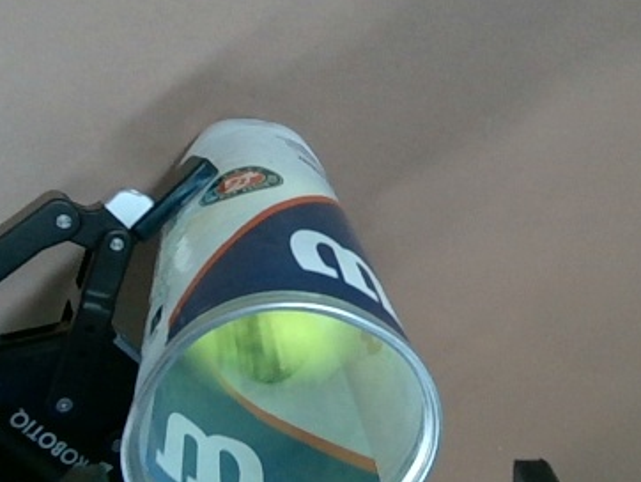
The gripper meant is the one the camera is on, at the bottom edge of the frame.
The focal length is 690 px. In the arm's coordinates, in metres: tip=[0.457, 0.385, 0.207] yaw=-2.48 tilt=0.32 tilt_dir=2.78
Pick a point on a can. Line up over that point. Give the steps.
Can: pixel (280, 435)
Going straight down, the gripper lands at: (293, 360)
Error right in the image: about -0.006 m
Error up in the image: about -0.017 m
Image right, in the arm's axes = (cos(yaw), sin(yaw)) = (cos(-2.48), sin(-2.48)) = (-0.789, -0.614)
Image up, in the arm's axes = (-sin(yaw), cos(yaw)) = (0.614, -0.789)
Move = error right * image right + error up * image up = -0.006 * (-0.789, -0.614) + (-0.017) * (0.614, -0.789) = (-0.006, 0.017) m
New position = tip + move = (0.457, 0.385) + (-0.006, 0.017) = (0.451, 0.402) m
Distance to move = sqrt((-0.006)^2 + 0.017^2) = 0.018 m
Lined up to begin with (within 0.02 m)? 0.018 < 0.02, so yes
